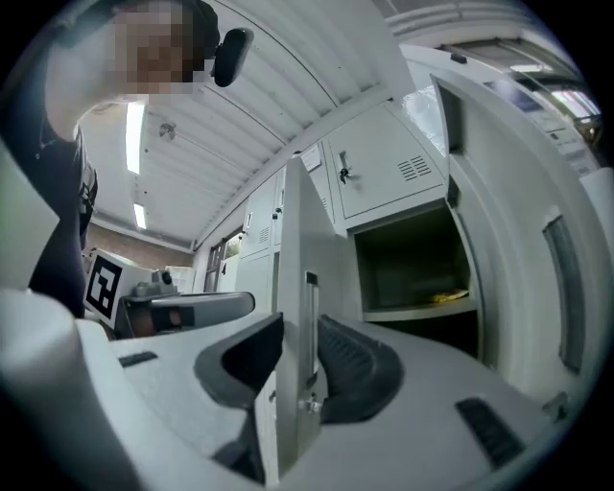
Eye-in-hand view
Find the distance between the point at (194, 223) and the camera. I need it in meters. Return JSON.
Answer: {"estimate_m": 3.07}
Given 0.29 m, is the point at (285, 270) nearer the camera than that? Return JSON.
Answer: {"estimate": true}
quick check: the point at (341, 191) or the point at (183, 321) closer to cam? Return JSON.
Answer: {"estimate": "point at (183, 321)"}
Estimate the distance between the camera and the point at (170, 185). I need it in meters. Return JSON.
Answer: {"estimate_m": 1.89}
